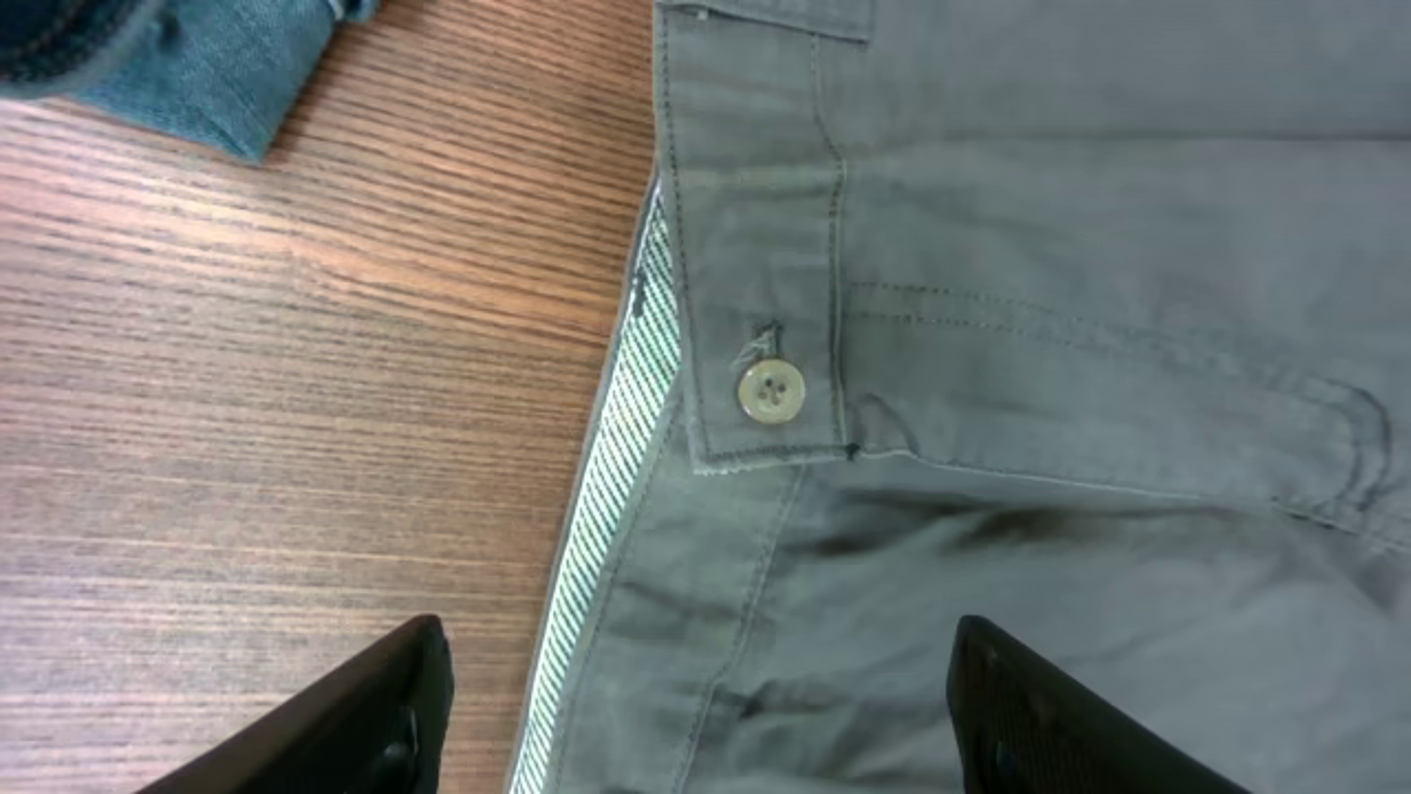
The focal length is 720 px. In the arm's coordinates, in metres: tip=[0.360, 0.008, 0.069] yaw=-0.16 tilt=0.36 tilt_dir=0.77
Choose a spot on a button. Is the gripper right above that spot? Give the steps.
Button: at (772, 384)
Going straight down, the gripper lands at: (632, 485)
Error right in the picture ≈ 0.032 m
Error up in the picture ≈ 0.023 m
Picture right, in the arm's axes = (cos(yaw), sin(yaw)) = (cos(-0.16), sin(-0.16)) = (0.987, -0.159)
Picture up, in the arm's axes = (-sin(yaw), cos(yaw)) = (0.159, 0.987)
Move = error right × picture right + error up × picture up = 0.032 × (0.987, -0.159) + 0.023 × (0.159, 0.987) = (0.035, 0.018) m
New position = tip + move = (0.360, 0.008) + (0.035, 0.018) = (0.395, 0.026) m
Length of the move = √(0.035² + 0.018²) = 0.039 m
Lined up (within 0.02 m)? 0.039 ≥ 0.02, so no
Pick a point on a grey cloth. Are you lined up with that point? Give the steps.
Grey cloth: at (1037, 210)
Going straight down, the gripper lands at: (632, 485)
Error right in the picture ≈ 0.102 m
Error up in the picture ≈ 0.066 m
Picture right, in the arm's axes = (cos(yaw), sin(yaw)) = (cos(-0.16), sin(-0.16)) = (0.987, -0.159)
Picture up, in the arm's axes = (-sin(yaw), cos(yaw)) = (0.159, 0.987)
Move = error right × picture right + error up × picture up = 0.102 × (0.987, -0.159) + 0.066 × (0.159, 0.987) = (0.111, 0.049) m
New position = tip + move = (0.360, 0.008) + (0.111, 0.049) = (0.471, 0.057) m
Length of the move = √(0.111² + 0.049²) = 0.121 m
Lined up (within 0.02 m)? 0.121 ≥ 0.02, so no
